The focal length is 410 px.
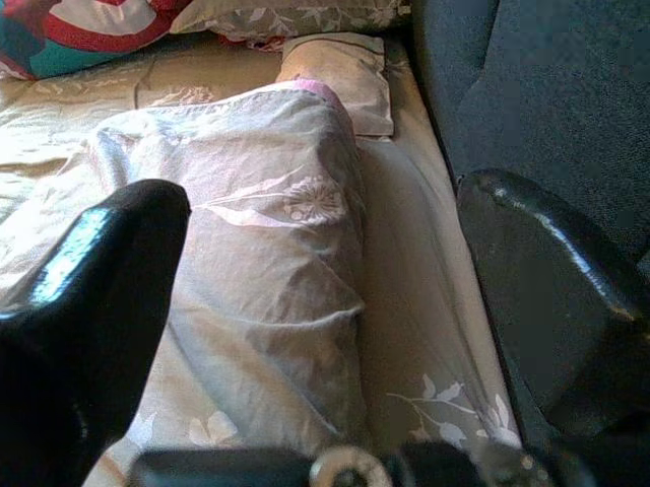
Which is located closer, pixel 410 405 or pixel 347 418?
pixel 347 418

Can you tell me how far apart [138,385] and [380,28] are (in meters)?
0.75

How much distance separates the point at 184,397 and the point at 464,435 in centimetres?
22.0

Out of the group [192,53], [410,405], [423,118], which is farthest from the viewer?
[192,53]

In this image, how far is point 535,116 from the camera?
25.5cm

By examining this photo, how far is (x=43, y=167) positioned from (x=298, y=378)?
60.2 cm

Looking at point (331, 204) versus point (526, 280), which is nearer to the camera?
point (526, 280)

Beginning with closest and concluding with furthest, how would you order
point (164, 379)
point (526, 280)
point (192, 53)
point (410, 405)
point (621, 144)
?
1. point (526, 280)
2. point (621, 144)
3. point (164, 379)
4. point (410, 405)
5. point (192, 53)

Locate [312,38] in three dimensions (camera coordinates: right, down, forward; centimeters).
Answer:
(-2.1, -33.5, 68.3)

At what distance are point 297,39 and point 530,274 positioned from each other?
0.72 meters

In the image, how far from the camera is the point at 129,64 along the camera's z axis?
79.6 cm

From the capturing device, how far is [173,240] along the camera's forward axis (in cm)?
8.8

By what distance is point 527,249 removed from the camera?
2.87 inches

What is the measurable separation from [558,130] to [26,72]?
92.6 cm

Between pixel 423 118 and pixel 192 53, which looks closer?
pixel 423 118

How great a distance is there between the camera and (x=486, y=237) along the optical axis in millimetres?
88

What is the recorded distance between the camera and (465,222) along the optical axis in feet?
0.33

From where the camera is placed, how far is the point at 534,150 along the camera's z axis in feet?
0.85

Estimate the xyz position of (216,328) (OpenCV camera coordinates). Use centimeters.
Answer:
(-7.0, 5.7, 26.8)

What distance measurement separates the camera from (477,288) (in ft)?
1.34

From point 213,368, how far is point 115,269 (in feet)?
0.66

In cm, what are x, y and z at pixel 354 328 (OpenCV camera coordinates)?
(2.3, 6.8, 31.6)

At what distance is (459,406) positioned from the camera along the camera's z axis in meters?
0.34
